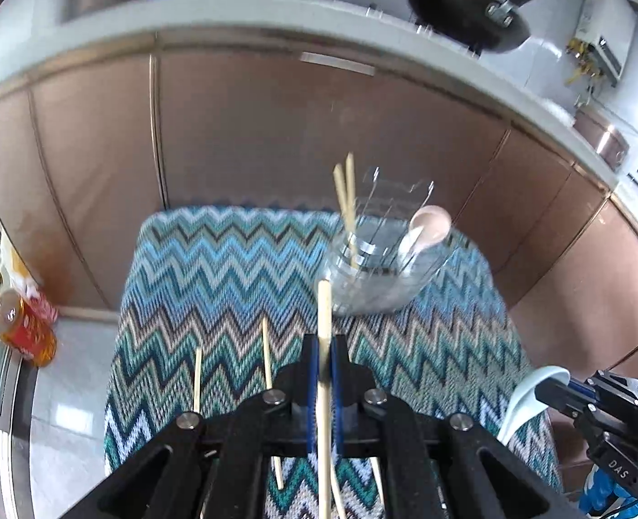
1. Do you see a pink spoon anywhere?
yes
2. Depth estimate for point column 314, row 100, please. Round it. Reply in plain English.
Approximately 0.34 m.
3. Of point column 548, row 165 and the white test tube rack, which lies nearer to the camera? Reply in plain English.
No white test tube rack in view, so I can't say.
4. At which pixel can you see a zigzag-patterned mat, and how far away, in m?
column 220, row 262, 0.38 m
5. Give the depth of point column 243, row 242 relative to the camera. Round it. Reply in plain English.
Maybe 0.41 m.
